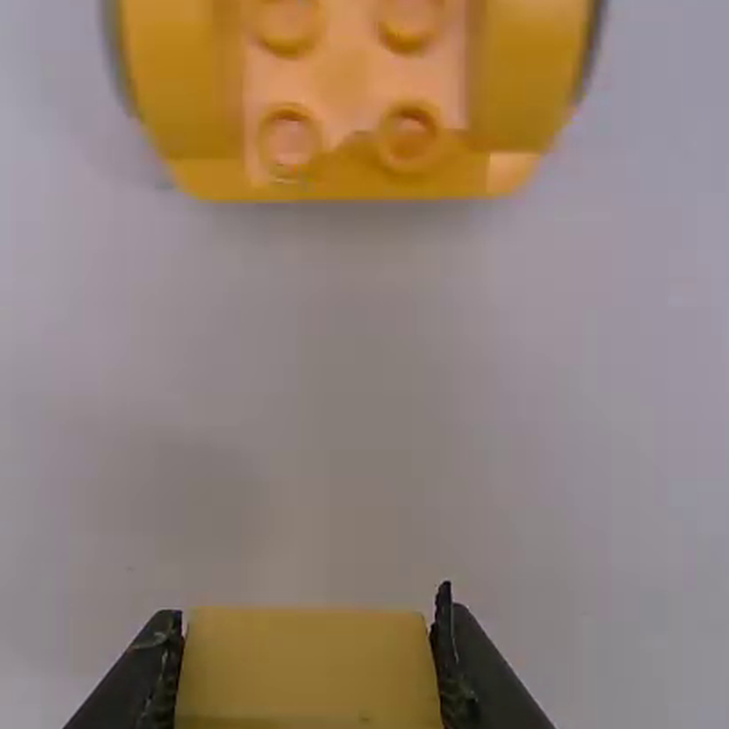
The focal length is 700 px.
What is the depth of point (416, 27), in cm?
8.5
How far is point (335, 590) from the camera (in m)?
0.13
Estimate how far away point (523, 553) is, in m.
0.13
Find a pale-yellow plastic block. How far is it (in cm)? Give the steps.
Pixel: (307, 720)
Endpoints: (177, 713), (439, 713)
Size in the image = 439 - 177 = 262 px
Physical size ≈ 2.5 cm
Distance from the camera = focal length × physical size / size in the image = 700 × 2.5 / 262 = 6.7 cm
